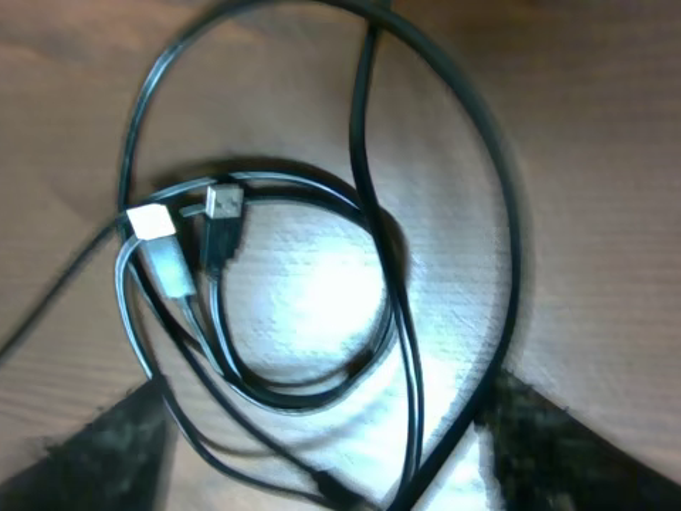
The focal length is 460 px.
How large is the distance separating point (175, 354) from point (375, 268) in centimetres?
10.3

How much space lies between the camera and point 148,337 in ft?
0.69

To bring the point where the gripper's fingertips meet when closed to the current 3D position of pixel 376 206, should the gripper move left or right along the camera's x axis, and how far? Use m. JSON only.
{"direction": "right", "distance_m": 0.019}

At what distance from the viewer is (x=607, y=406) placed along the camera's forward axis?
0.19 m

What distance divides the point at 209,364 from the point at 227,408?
0.02 meters

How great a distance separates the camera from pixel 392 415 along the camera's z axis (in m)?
0.20

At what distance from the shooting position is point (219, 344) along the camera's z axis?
0.20 meters

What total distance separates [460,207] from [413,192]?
1.8 centimetres

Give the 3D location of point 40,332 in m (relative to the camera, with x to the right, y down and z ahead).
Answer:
(-0.149, 0.038, 0.219)

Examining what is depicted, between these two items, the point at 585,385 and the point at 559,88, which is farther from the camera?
the point at 585,385

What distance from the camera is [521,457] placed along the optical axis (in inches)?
2.85

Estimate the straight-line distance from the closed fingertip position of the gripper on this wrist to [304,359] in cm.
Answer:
10.7

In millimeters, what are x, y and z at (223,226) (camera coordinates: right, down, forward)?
(-44, -11, 172)

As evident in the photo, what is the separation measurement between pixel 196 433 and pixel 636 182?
21.4 centimetres

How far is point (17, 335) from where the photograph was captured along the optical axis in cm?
22.2

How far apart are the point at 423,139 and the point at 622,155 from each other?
0.210 feet

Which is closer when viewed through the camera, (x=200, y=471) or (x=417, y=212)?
(x=417, y=212)

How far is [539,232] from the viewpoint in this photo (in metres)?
0.17

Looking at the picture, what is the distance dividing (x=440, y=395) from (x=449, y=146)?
0.10m

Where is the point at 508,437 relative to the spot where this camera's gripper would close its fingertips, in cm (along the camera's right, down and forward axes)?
(3.3, -0.5, -1.8)

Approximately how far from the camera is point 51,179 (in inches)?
7.45

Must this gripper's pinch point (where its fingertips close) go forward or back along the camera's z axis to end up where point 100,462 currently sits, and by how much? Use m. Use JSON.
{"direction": "back", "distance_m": 0.033}

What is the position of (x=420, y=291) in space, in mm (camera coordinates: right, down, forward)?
(31, 14, 181)

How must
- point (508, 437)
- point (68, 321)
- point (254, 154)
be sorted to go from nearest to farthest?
point (508, 437)
point (254, 154)
point (68, 321)

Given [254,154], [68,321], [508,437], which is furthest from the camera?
[68,321]

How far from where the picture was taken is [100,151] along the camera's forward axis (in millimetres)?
182

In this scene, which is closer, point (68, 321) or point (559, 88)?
point (559, 88)
